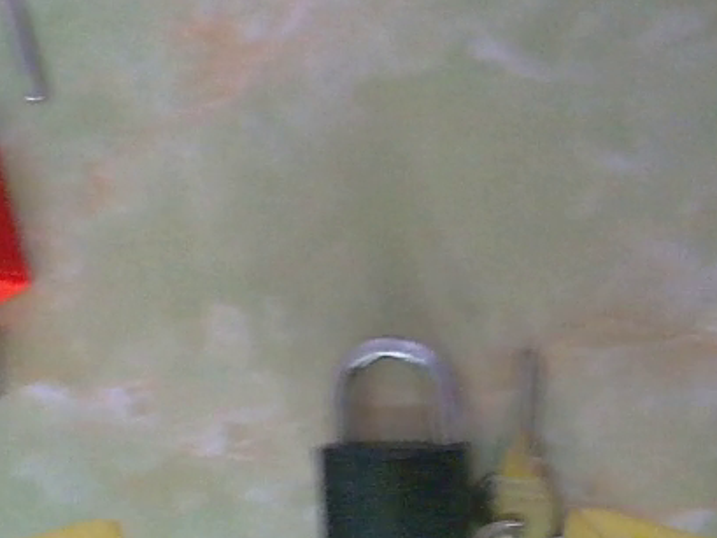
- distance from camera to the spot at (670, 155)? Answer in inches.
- 5.3 in
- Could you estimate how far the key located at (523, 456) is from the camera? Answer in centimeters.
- 14.0 cm
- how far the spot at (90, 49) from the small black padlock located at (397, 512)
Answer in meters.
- 0.144 m
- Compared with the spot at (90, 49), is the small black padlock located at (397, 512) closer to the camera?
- yes
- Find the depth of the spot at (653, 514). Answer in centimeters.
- 13.2 cm
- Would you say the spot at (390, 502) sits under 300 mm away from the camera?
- yes
